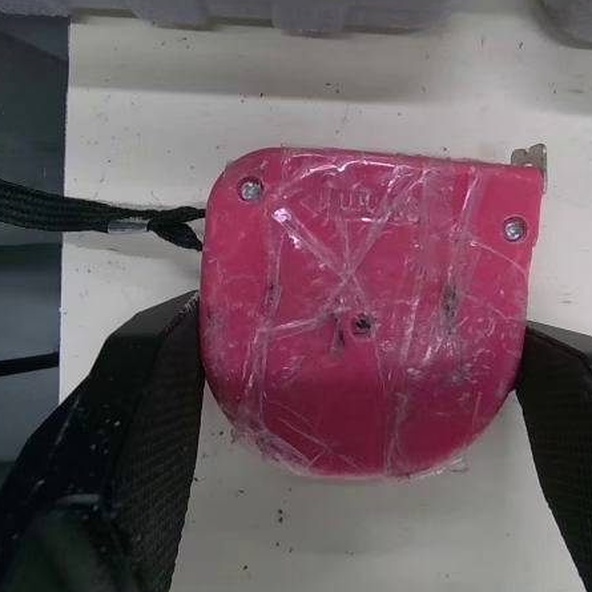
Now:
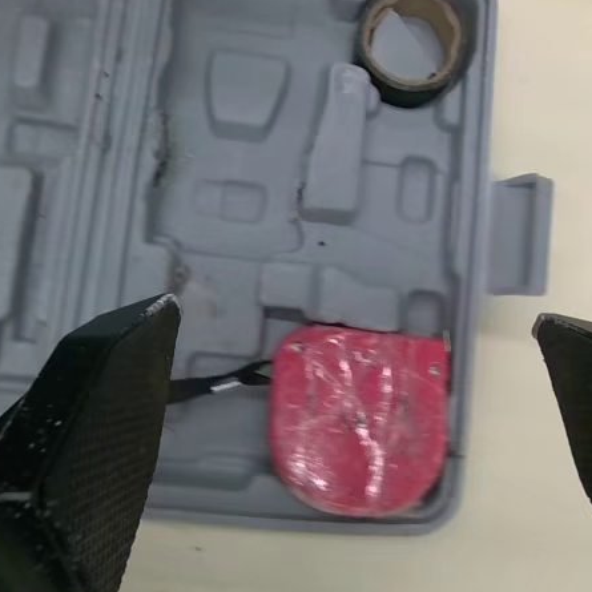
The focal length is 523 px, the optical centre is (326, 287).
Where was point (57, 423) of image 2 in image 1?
on the gripper
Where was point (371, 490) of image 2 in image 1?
moved
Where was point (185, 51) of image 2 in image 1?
out of view
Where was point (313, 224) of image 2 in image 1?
out of view
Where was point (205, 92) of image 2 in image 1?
out of view
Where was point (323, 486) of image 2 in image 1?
moved
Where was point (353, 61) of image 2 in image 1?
out of view
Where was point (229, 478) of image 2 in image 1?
out of view
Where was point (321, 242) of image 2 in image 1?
out of view
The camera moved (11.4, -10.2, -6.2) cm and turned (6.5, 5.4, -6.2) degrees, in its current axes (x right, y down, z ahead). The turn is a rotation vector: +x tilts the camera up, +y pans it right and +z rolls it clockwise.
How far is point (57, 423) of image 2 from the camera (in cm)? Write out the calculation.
Match in image 1: it moves with the camera, so can't triangulate
Estimated depth ≈ 6.0 cm
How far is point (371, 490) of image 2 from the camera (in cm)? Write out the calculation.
Match in image 1: it moved, so can't triangulate
Estimated depth ≈ 16.2 cm
